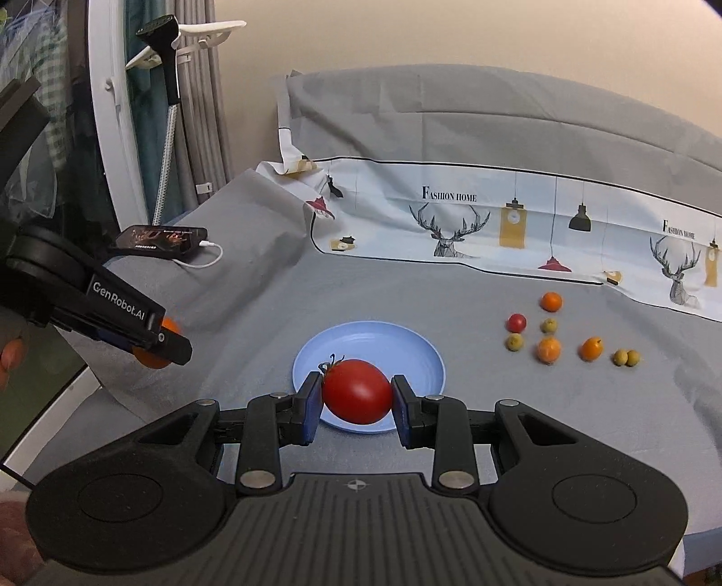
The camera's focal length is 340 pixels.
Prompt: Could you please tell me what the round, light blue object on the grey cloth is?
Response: A plate

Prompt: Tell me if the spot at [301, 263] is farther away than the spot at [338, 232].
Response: no

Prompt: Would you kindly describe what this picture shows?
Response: A black gripper holds a red tomato over a light blue plate on a grey cloth, with small red, orange and green fruits to the right and another robot gripper at the left.

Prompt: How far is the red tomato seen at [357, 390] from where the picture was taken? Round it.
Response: 12cm

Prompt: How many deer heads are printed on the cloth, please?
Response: There are two deer heads printed on the cloth.

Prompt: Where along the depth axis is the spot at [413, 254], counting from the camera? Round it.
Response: 72cm

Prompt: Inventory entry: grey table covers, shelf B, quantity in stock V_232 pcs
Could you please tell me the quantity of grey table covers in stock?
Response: V_232 pcs

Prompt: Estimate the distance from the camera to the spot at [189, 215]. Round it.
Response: 51cm

